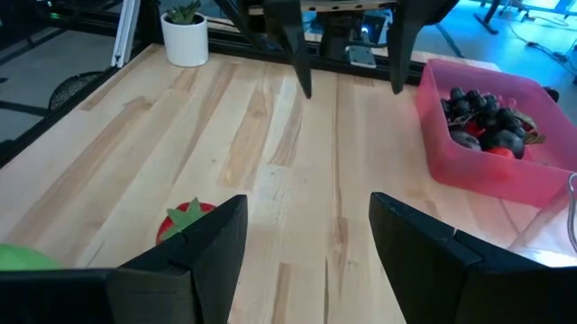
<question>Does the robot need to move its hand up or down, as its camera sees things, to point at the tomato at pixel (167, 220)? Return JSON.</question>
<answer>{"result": "down"}</answer>
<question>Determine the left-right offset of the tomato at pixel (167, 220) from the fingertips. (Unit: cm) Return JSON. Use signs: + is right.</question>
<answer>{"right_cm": -11}</answer>
